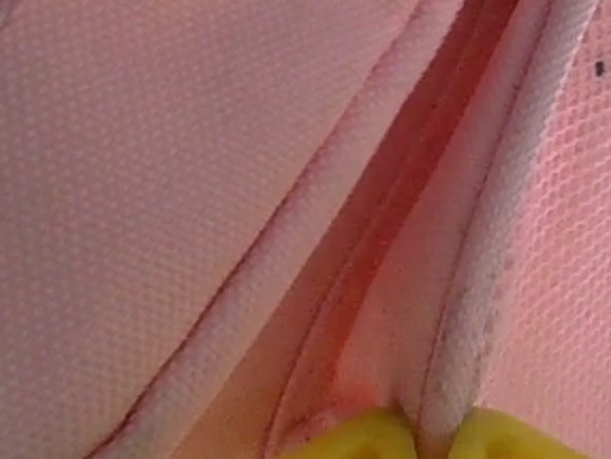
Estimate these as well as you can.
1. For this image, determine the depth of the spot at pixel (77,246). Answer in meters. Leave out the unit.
0.068
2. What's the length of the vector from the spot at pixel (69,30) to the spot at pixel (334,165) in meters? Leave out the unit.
0.027
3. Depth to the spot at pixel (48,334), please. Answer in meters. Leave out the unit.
0.068
